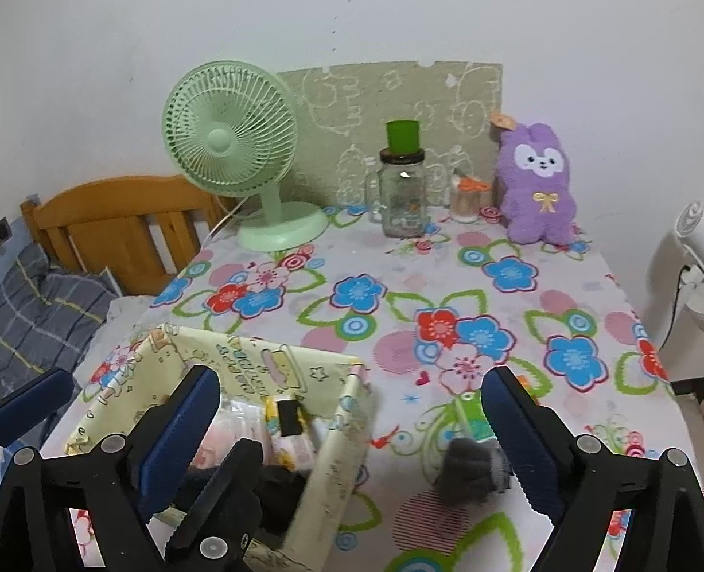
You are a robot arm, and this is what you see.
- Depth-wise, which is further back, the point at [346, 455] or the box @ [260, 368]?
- the box @ [260, 368]
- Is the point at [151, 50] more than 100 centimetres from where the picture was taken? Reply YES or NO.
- NO
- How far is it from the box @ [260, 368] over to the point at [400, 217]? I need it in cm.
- roughly 35.7 centimetres
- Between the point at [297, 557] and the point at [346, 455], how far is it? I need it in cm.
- roughly 8.1 centimetres
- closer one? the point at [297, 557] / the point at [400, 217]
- the point at [297, 557]
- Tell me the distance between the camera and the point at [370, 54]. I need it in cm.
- roughly 53.0 centimetres
